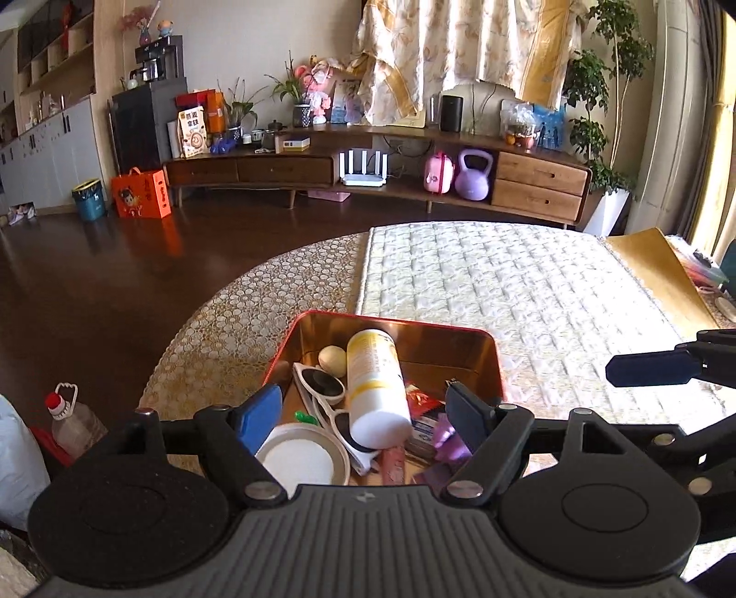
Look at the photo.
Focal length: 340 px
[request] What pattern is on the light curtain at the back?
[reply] A floral print.
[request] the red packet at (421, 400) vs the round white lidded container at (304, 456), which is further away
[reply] red packet
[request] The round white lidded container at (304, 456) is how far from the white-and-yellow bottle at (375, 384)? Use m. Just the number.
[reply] 0.076
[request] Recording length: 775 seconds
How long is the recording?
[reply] 775 seconds
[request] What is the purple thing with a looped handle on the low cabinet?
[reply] It is a kettlebell.
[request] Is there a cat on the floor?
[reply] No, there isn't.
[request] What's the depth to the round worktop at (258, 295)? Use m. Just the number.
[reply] 0.450
